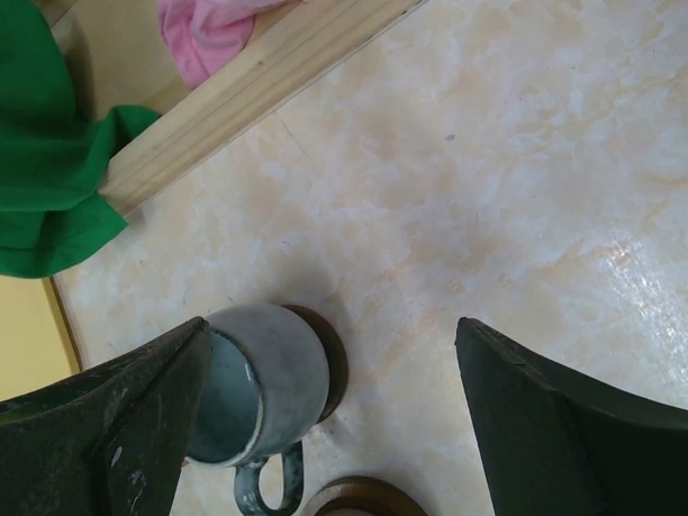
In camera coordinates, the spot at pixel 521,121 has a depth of 26.8 centimeters.
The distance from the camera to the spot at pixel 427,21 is 29.3 centimeters.
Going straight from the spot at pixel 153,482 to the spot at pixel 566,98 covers 27.7 centimeters.
